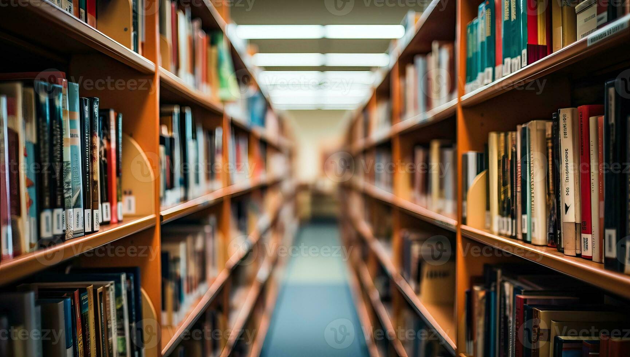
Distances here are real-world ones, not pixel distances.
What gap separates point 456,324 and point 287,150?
4.54 m

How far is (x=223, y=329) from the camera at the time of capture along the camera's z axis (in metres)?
1.72

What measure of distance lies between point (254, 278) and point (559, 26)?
2.34 m

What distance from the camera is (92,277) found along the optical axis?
2.90ft

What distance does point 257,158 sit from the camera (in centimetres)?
281

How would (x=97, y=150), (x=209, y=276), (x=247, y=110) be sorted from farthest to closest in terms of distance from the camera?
(x=247, y=110), (x=209, y=276), (x=97, y=150)

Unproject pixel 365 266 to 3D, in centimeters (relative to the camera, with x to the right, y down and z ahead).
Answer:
(46, 81, 320)

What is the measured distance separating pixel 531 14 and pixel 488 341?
89 centimetres

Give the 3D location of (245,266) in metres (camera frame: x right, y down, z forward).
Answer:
(-0.49, 0.62, 2.48)

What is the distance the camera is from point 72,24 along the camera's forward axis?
2.08 feet

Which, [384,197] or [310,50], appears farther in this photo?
[310,50]

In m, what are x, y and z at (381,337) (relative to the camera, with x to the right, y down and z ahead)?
(0.44, 1.06, 2.33)

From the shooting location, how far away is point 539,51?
2.76ft

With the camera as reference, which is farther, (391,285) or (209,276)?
(391,285)

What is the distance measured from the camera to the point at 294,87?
548 centimetres

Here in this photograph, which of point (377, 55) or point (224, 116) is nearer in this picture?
point (224, 116)

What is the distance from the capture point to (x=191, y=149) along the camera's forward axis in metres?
1.38

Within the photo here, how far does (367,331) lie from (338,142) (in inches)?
179

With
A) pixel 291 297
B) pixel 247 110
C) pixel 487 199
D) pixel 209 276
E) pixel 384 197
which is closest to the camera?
pixel 487 199

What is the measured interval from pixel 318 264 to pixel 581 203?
4093 mm

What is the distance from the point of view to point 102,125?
854 millimetres

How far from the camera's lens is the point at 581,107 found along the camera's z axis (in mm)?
693

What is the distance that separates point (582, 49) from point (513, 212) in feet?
1.42
